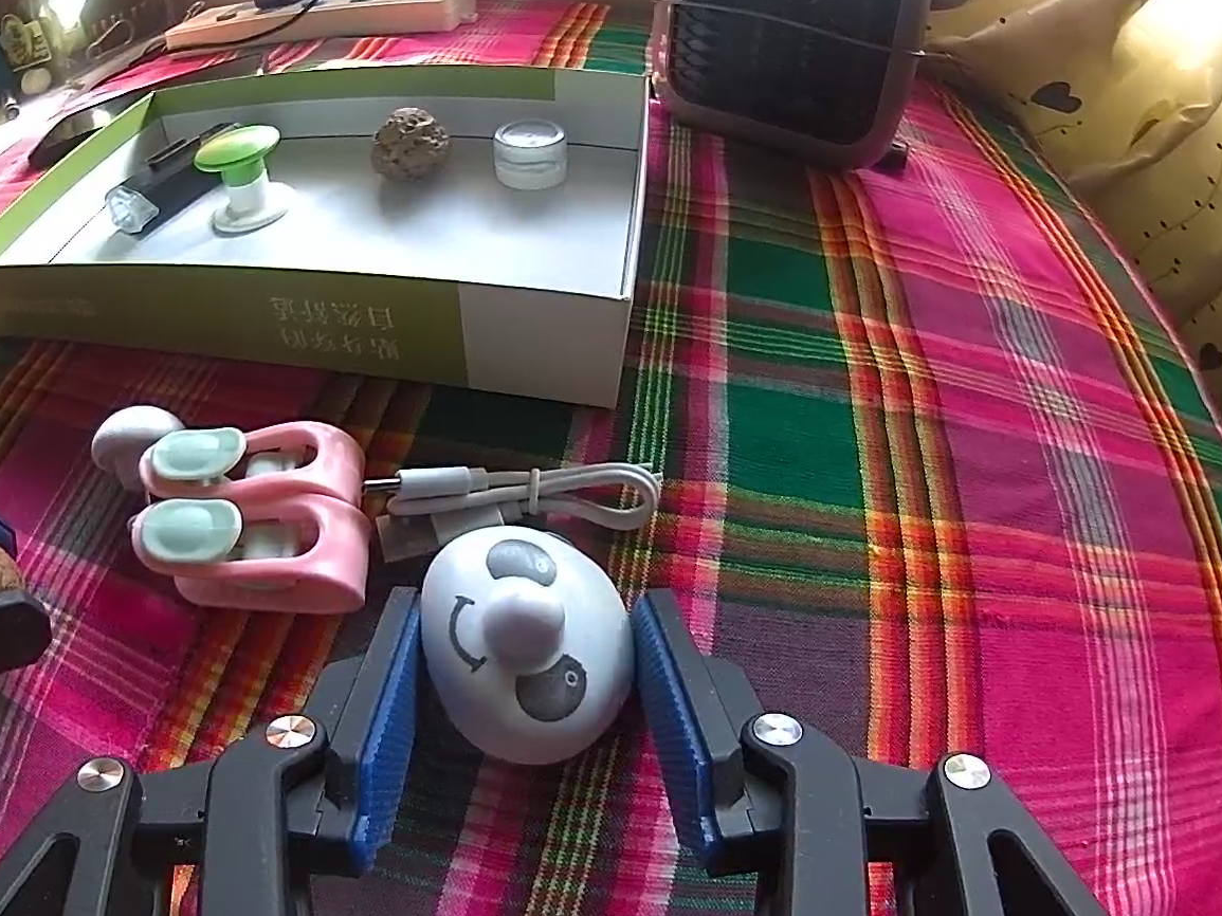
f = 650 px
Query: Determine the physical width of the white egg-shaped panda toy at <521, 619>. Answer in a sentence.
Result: For the white egg-shaped panda toy at <521, 619>, the width is 36 mm.
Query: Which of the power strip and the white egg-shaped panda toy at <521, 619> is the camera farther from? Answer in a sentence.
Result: Of the power strip and the white egg-shaped panda toy at <521, 619>, the more remote from the camera is the power strip.
